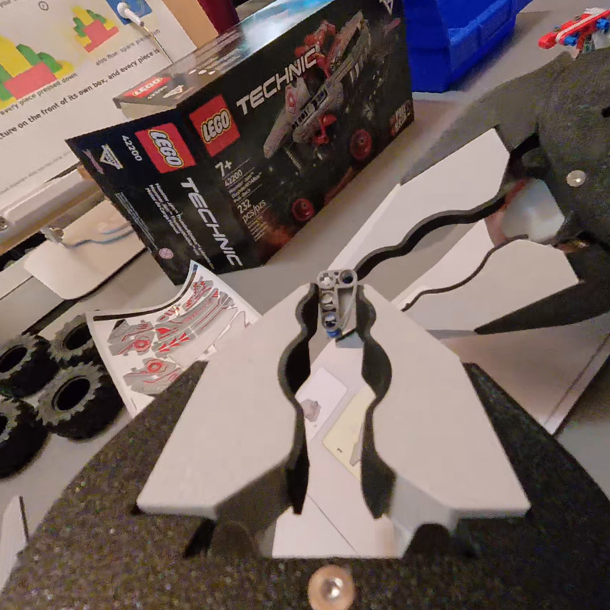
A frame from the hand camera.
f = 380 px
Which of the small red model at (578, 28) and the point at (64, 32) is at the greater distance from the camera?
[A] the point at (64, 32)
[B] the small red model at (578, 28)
A
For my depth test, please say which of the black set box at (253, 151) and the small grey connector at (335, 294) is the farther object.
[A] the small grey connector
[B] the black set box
B
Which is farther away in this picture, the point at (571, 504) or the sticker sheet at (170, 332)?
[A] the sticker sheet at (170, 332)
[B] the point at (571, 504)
A
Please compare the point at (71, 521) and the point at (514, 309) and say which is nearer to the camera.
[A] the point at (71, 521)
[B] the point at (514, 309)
A
